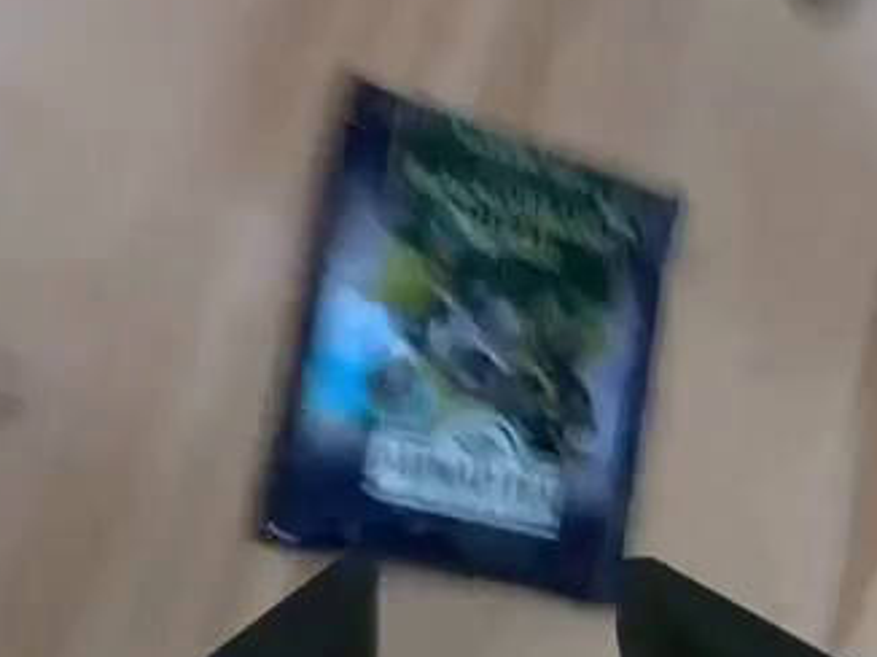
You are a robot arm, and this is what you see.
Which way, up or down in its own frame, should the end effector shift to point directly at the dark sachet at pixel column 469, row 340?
up
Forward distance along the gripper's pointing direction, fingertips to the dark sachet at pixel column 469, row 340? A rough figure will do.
2 in
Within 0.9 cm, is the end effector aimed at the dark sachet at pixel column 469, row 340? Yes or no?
no
